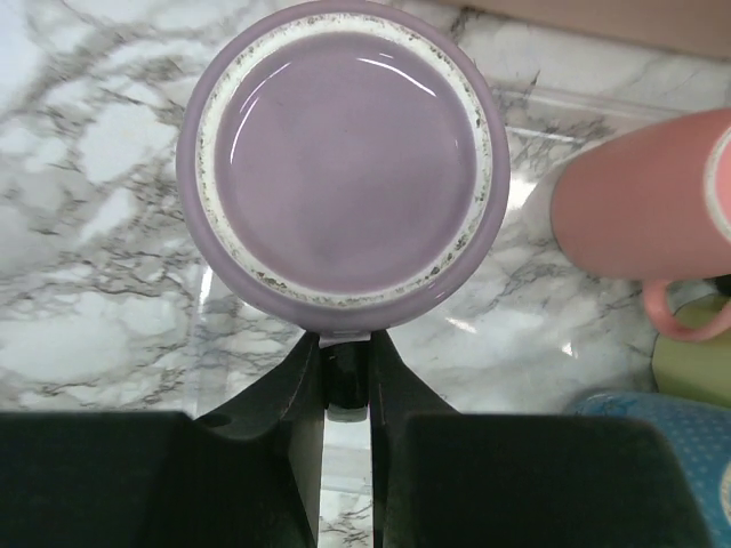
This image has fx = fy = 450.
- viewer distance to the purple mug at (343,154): 112 mm
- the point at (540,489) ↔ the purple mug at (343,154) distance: 95 mm
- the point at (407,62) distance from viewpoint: 110 mm
